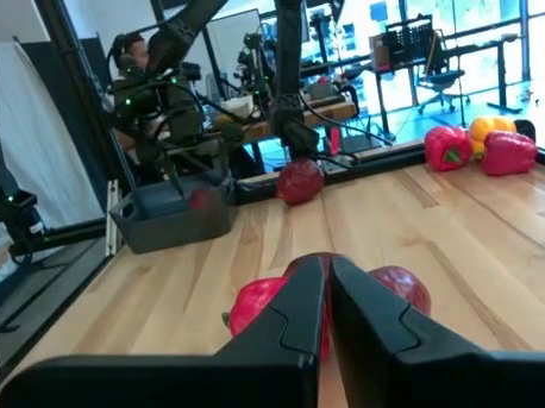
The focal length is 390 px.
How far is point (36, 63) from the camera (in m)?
2.823
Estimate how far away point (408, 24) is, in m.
3.656
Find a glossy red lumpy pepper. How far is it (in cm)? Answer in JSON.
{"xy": [258, 292], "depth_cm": 34.4}
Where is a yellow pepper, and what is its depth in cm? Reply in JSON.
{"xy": [486, 124], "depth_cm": 65.3}
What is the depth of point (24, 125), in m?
2.641
